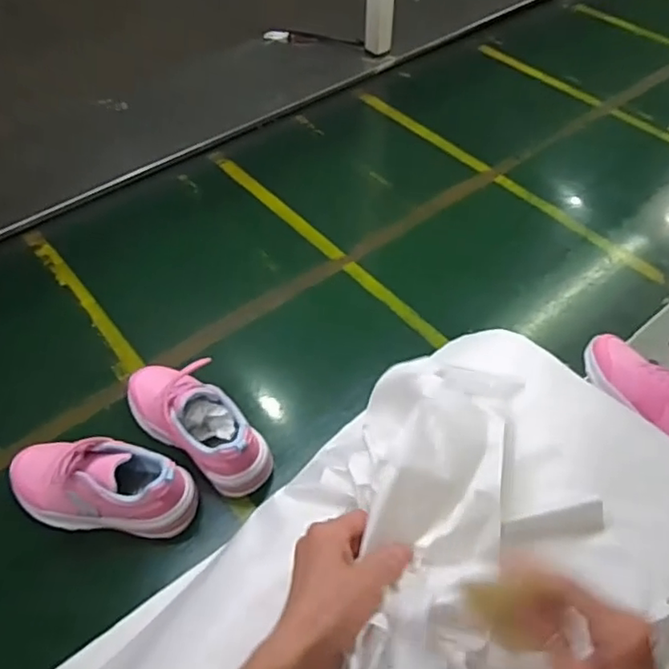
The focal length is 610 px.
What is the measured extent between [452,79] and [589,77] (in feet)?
1.06

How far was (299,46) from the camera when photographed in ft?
4.34

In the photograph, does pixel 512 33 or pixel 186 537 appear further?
pixel 512 33

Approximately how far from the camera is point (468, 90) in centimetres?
154.5

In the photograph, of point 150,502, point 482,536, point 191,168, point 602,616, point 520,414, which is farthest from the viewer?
point 191,168

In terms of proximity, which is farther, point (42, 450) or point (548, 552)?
point (42, 450)

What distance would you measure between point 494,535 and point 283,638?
181 millimetres

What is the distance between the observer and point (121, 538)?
2.240 ft

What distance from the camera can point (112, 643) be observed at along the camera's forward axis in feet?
1.67

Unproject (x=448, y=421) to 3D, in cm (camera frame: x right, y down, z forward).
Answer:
(9.2, 7.0, 49.8)

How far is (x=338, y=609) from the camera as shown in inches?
15.74

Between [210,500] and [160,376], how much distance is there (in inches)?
6.78

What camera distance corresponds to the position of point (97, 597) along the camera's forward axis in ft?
2.14

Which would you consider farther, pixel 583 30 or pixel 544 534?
pixel 583 30

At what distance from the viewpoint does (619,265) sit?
97.0cm

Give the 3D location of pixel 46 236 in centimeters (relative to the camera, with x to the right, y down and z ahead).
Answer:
(-47.6, -16.3, 100.2)

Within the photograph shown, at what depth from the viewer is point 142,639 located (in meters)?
0.50

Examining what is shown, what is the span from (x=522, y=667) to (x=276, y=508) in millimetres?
229

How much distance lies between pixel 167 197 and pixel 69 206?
166 mm

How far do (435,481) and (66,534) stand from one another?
1.439 ft

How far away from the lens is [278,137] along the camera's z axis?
1.17 m

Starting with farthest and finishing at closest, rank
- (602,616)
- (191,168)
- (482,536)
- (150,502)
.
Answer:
(191,168), (150,502), (482,536), (602,616)

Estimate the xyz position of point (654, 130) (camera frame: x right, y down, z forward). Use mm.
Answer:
(625, -400, 1188)
